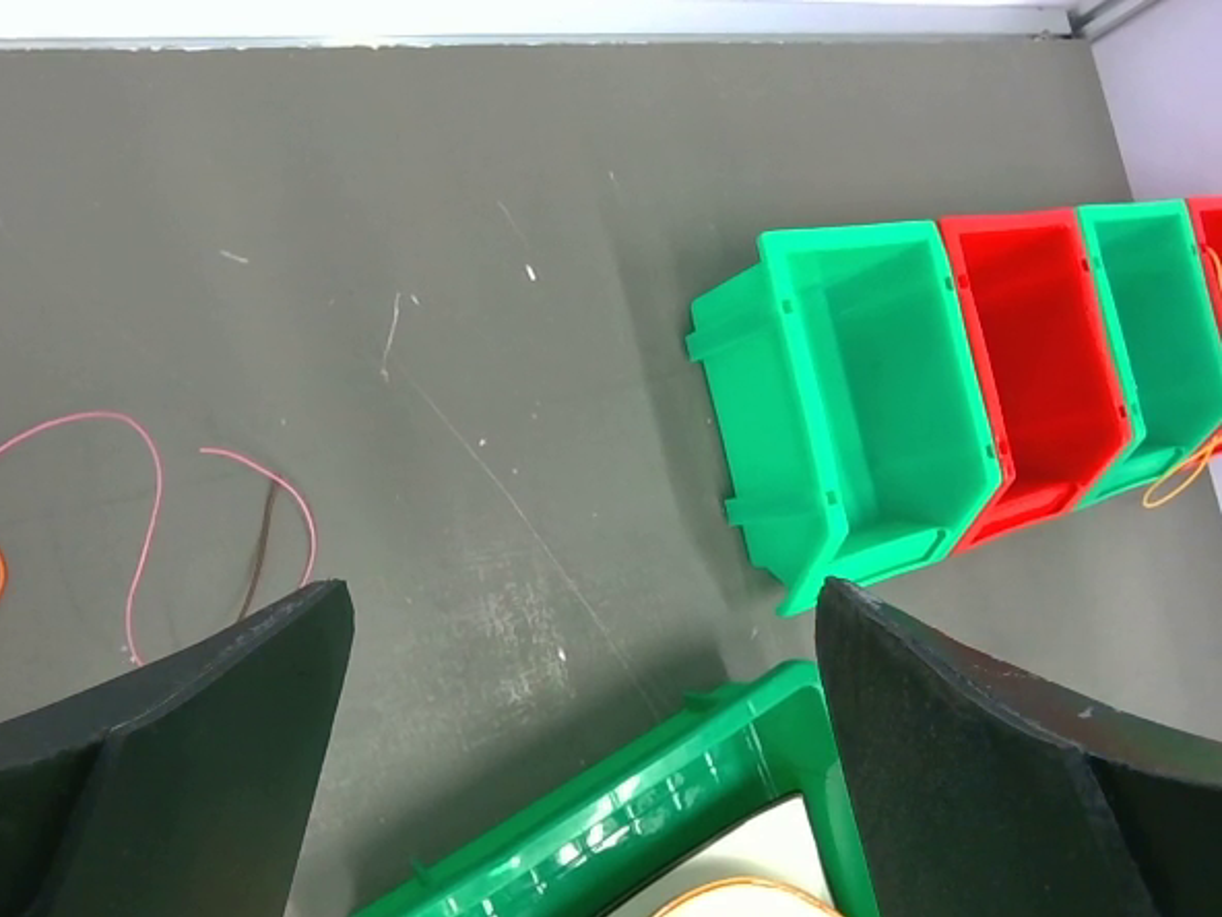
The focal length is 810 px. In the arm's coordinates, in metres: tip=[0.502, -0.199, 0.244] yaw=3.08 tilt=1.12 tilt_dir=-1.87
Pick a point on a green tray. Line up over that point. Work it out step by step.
Green tray: at (834, 345)
Where the gripper would land: (361, 629)
Offset right in the picture ≈ 0.265 m
Offset up in the picture ≈ 0.169 m
Picture right, in the arm's axes = (cos(yaw), sin(yaw)) = (cos(3.08), sin(3.08)) = (-0.998, 0.062)
Picture up, in the arm's axes = (-sin(yaw), cos(yaw)) = (-0.062, -0.998)
Move = offset right × picture right + offset up × picture up = 0.265 × (-0.998, 0.062) + 0.169 × (-0.062, -0.998) = (-0.275, -0.152) m
Goal = tip + move = (0.502, -0.199) + (-0.275, -0.152) = (0.227, -0.351) m
Length of the move = √((-0.275)² + (-0.152)²) = 0.314 m
Lined up before the move (within 0.02 m)? 0.314 ≥ 0.02, so no
